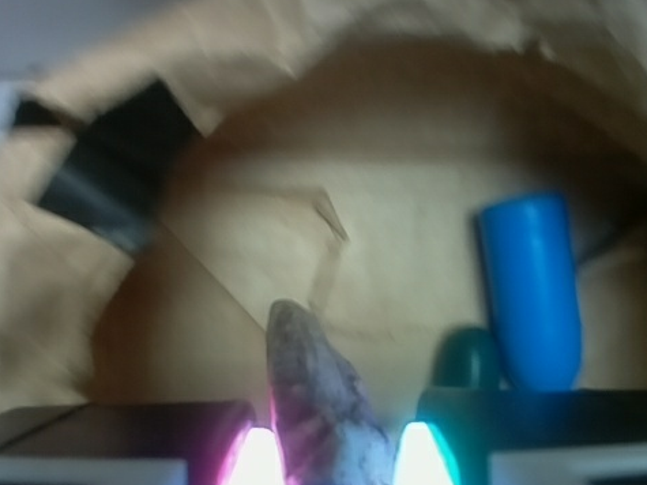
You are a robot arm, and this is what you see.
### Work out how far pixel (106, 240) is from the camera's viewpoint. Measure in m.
0.101 m

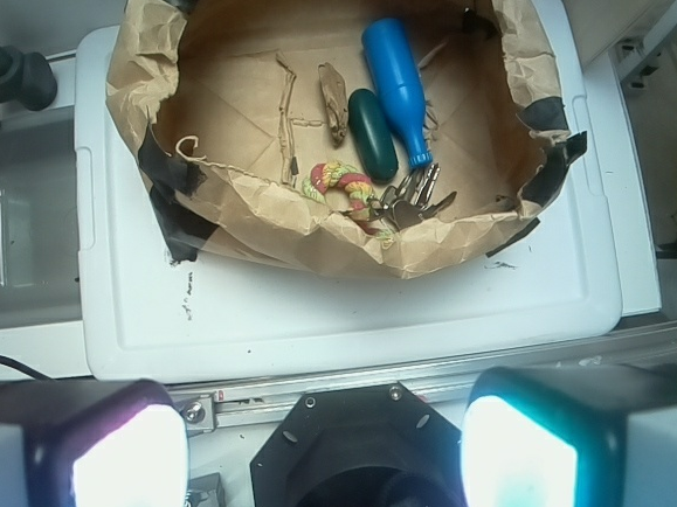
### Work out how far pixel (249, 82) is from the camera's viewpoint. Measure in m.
0.310 m

